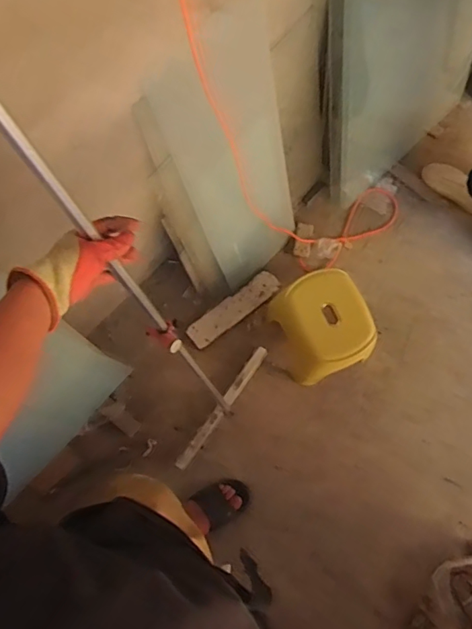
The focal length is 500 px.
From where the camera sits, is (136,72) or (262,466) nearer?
(136,72)

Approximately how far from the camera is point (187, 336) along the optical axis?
1616mm

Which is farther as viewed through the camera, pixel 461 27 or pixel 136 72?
pixel 461 27

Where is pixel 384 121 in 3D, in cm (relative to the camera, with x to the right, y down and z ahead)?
(54.9, -71.0, 185.9)

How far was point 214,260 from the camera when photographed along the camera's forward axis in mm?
1498

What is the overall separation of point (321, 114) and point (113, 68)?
0.832 metres

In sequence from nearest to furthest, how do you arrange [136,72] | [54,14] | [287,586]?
1. [54,14]
2. [136,72]
3. [287,586]

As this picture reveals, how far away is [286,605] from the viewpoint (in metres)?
1.471

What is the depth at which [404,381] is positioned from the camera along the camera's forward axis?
159.5cm

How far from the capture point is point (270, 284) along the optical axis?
1.655 metres

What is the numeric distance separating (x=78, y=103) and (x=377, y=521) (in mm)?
1358

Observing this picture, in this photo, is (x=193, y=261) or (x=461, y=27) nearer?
(x=193, y=261)

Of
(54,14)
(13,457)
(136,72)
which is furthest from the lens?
(13,457)

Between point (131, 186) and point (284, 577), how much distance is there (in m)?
1.181

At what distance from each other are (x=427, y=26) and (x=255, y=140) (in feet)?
3.429

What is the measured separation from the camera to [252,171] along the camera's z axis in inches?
52.40

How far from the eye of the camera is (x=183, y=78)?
93.9cm

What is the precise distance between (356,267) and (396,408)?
0.470 m

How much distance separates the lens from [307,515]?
4.990 feet

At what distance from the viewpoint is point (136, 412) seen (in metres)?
1.562

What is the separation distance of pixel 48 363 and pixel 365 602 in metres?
1.109

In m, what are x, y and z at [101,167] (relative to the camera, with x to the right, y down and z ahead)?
(-0.263, -0.287, 0.984)

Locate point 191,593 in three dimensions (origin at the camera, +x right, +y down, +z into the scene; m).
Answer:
(-0.034, 0.211, 0.382)
